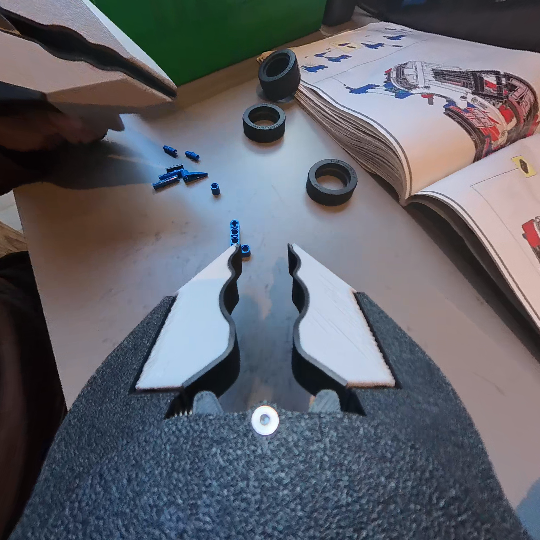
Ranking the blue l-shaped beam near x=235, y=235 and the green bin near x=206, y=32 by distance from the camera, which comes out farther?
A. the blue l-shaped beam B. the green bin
B
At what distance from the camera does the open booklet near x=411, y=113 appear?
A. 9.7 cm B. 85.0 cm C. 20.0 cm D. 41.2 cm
C
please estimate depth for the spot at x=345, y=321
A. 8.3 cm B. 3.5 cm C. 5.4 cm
A
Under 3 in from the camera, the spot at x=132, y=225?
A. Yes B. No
B
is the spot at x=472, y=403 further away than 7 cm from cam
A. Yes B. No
A
